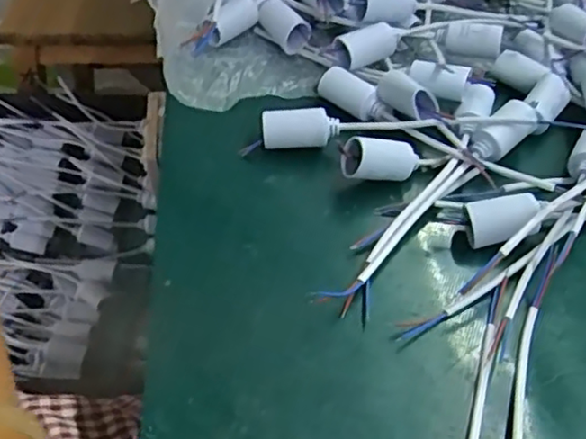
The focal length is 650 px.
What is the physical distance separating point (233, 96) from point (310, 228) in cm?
12.9

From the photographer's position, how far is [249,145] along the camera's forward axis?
44.6cm

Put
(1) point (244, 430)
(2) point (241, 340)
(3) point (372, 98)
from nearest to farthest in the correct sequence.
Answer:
(1) point (244, 430) → (2) point (241, 340) → (3) point (372, 98)

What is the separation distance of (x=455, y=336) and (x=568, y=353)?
0.214ft

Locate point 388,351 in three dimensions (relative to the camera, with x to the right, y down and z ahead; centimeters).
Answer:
(5.3, 7.3, 35.4)

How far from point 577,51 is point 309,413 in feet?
1.157

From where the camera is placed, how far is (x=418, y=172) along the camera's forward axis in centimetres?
44.4

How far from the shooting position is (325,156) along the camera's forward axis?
0.451 metres

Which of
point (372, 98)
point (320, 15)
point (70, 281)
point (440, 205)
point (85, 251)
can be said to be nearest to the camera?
point (440, 205)

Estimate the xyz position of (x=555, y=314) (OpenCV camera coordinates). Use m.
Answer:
(0.155, 0.056, 0.373)

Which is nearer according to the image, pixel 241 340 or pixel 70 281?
pixel 241 340

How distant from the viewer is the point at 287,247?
1.322ft

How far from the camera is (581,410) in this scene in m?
0.335

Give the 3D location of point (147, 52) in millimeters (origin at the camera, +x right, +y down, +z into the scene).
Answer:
(-199, -228, 899)

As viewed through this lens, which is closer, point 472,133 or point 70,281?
point 472,133

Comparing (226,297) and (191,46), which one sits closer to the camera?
(226,297)

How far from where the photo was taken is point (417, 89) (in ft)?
1.429

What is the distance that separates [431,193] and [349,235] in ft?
0.201

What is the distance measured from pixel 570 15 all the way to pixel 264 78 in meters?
0.251

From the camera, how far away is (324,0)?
50.5 centimetres

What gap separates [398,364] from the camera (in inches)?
13.71

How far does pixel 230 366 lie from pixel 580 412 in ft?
0.611

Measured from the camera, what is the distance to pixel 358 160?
419mm
